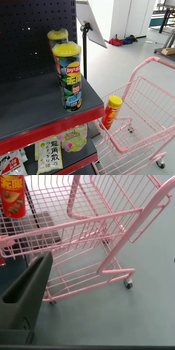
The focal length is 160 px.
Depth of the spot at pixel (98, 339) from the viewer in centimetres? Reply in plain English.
The spot at pixel (98, 339) appears at a camera distance of 93.6cm.
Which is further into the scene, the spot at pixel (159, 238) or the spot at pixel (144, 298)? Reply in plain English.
Between the spot at pixel (159, 238) and the spot at pixel (144, 298), the greater distance from the camera belongs to the spot at pixel (159, 238).
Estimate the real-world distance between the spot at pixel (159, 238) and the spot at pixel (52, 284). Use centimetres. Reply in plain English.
distance from the spot at pixel (159, 238) to the spot at pixel (52, 284) is roughly 90.5cm
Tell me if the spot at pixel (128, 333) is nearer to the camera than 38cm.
no
